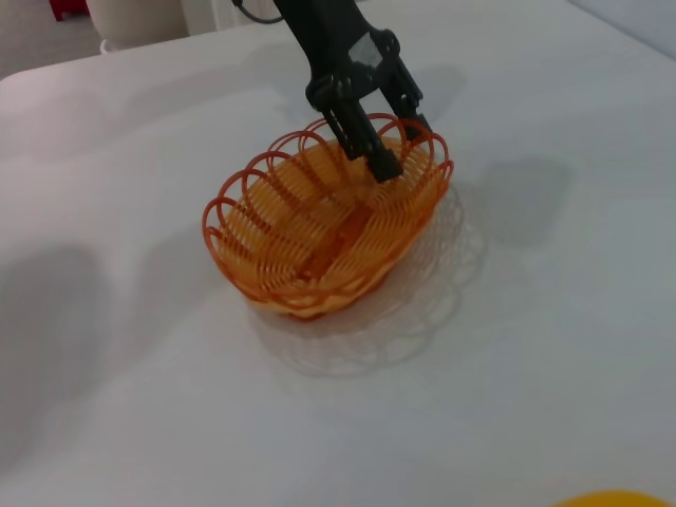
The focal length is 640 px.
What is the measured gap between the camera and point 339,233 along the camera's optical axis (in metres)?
0.410

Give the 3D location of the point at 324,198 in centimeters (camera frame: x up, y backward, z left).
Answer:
(3.9, -44.1, 1.4)

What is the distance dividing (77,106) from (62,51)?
6.126ft

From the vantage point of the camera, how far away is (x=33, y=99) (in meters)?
0.619

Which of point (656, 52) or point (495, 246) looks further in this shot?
point (656, 52)

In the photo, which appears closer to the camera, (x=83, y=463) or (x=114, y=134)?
(x=83, y=463)

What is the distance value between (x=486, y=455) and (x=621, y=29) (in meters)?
0.491

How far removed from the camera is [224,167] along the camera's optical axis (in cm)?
48.9

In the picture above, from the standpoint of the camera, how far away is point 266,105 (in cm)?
56.2

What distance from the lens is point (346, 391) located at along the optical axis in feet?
1.038

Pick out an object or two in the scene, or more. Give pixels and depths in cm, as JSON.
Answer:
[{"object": "basket", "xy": [275, 264], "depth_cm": 39.3}]

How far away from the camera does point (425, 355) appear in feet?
1.080

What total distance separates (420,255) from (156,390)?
0.170 m

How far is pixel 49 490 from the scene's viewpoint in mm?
292

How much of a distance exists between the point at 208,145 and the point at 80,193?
0.340ft

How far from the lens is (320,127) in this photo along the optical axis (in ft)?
1.708

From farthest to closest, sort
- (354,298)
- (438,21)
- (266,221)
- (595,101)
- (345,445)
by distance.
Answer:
(438,21), (595,101), (266,221), (354,298), (345,445)

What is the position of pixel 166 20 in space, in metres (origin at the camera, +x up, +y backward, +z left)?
(0.626, -1.723, 0.477)
